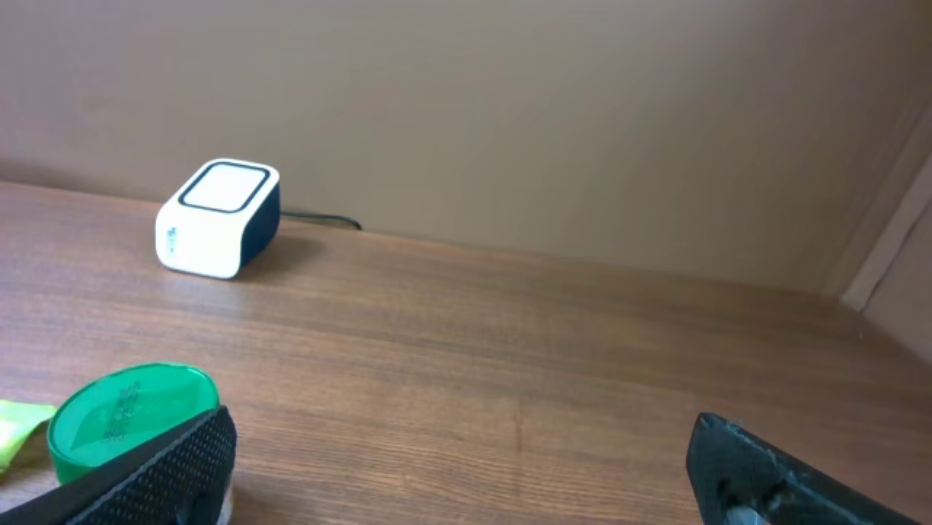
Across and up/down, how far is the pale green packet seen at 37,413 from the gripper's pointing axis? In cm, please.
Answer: left: 25.2 cm / down: 12.6 cm
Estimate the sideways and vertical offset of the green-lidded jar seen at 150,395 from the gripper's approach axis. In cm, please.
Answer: left: 14.8 cm / down: 7.9 cm
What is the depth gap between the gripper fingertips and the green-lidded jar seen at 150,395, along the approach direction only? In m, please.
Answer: 0.102 m
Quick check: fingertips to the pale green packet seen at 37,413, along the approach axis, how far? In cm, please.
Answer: 14.1 cm
